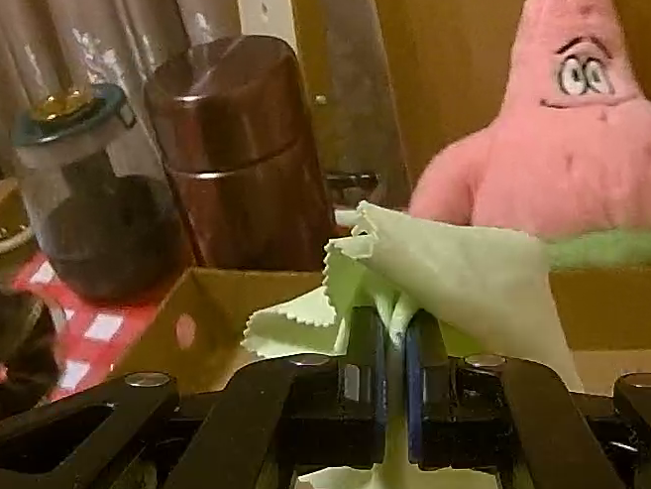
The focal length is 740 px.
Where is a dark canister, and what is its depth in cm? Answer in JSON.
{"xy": [224, 105], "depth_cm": 45.5}
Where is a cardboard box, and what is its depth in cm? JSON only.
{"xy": [626, 320], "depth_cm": 42.1}
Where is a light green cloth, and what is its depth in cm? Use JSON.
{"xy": [483, 280], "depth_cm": 14.6}
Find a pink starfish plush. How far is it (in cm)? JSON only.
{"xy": [577, 155], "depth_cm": 41.3}
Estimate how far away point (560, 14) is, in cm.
46.1
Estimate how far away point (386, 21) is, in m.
0.551
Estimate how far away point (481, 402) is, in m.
0.099
